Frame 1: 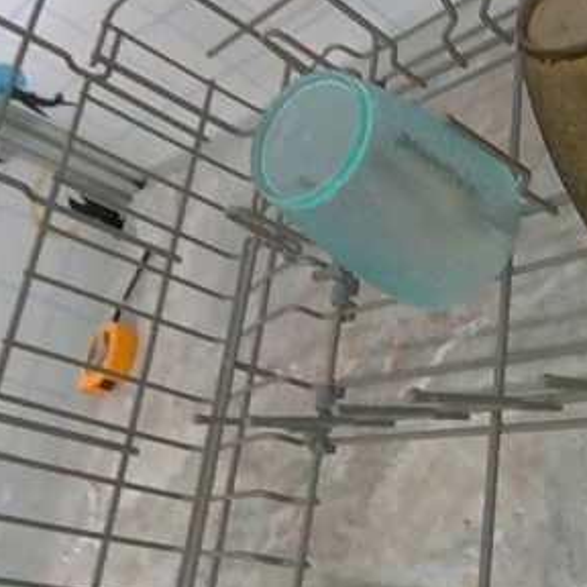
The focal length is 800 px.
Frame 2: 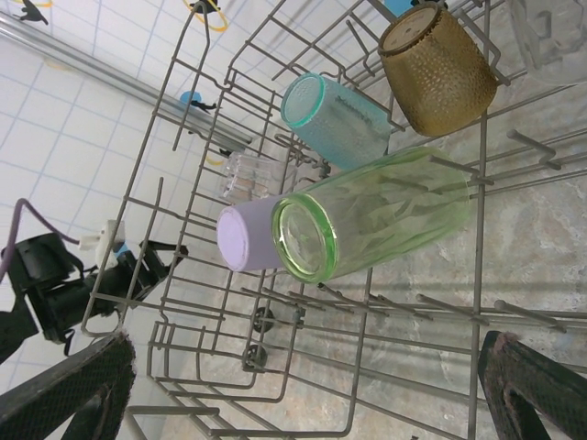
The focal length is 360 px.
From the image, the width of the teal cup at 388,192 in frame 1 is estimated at 6.8 centimetres.
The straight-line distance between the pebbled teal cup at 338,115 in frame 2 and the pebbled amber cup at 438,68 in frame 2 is 10.0 centimetres.
